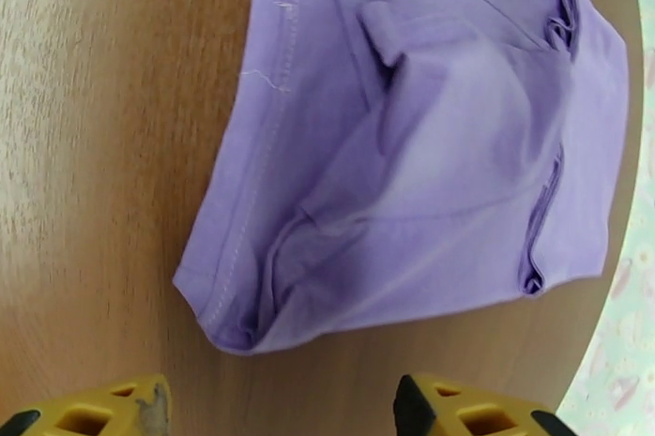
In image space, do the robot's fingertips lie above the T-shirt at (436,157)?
no
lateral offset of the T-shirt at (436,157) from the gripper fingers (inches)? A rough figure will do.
3in to the right
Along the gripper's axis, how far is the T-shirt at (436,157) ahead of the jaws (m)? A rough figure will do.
0.11m
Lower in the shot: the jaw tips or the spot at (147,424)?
the spot at (147,424)
